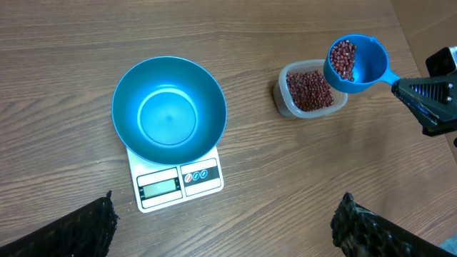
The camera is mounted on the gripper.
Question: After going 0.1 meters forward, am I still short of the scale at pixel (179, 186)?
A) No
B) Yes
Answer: B

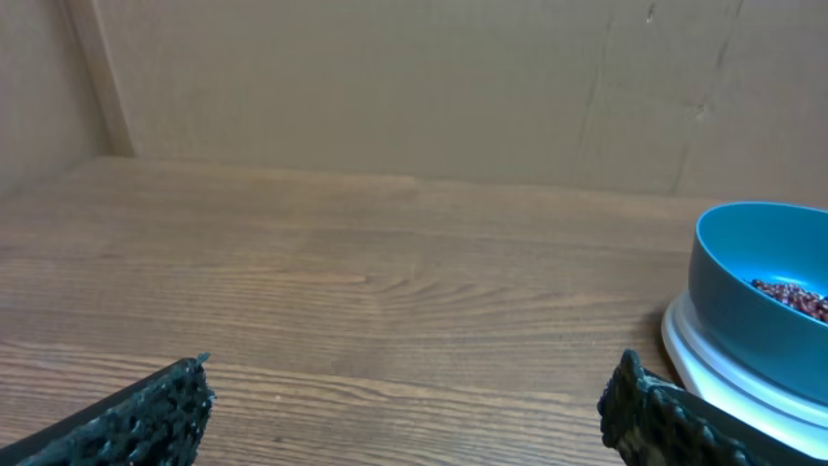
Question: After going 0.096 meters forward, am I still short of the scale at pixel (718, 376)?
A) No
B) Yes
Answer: B

